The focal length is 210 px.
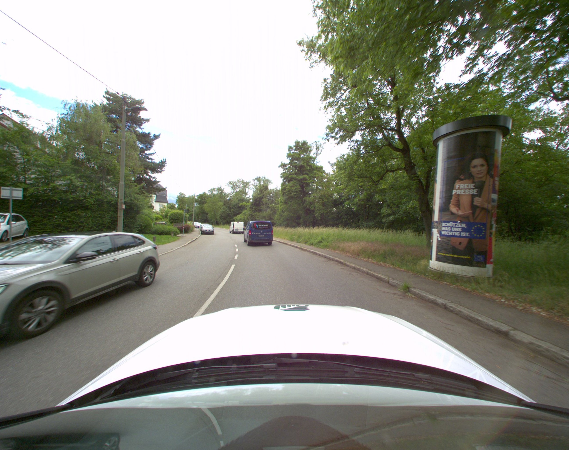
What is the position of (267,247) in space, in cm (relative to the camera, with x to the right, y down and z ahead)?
(-143, 163, 1483)

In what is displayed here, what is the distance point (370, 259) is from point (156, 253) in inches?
303

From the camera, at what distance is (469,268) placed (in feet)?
17.8

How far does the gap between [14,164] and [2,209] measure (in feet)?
10.5

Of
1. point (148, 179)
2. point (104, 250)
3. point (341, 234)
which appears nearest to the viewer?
point (104, 250)

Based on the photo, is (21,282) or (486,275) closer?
(21,282)

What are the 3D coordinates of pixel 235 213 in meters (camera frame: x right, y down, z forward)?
(-19.05, -3.49, 76.91)

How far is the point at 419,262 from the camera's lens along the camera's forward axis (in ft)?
22.0

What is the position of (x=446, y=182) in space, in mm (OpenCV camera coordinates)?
(4293, -1092, 5772)

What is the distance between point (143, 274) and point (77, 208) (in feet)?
54.9

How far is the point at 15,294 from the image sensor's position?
121 inches

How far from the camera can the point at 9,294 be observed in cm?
309

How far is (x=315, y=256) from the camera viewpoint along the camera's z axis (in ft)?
34.1

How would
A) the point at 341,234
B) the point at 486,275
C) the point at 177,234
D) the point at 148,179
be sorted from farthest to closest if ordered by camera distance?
1. the point at 148,179
2. the point at 177,234
3. the point at 341,234
4. the point at 486,275

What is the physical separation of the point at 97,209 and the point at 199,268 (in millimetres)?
15008

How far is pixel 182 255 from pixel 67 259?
25.9ft

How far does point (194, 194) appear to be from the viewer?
41419 mm

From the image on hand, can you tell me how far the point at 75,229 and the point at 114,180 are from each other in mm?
4836

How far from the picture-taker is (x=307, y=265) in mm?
8217

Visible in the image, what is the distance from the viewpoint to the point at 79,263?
391 centimetres

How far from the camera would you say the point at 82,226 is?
657 inches

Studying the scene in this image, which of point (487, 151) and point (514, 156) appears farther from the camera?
point (514, 156)
